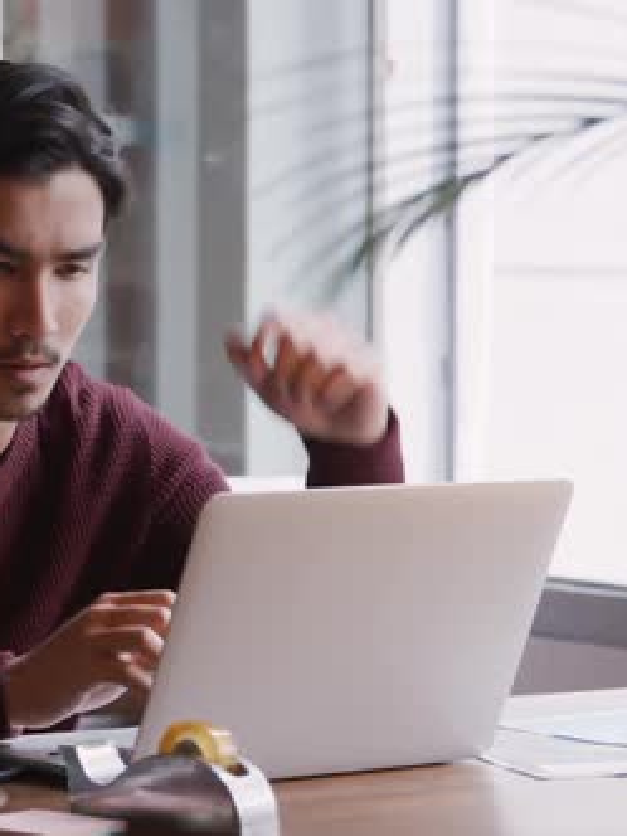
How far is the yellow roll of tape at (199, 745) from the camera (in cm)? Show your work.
Edges: (159, 742), (241, 762)
Actual size ≈ 6.5 cm
Size in the image = √((241 − 159)² + (762 − 742)²) = 84 px
Focal length ≈ 4100 px
Depth = focal length × actual size / size in the image = 4100 × 6.5 / 84 = 317.3 cm
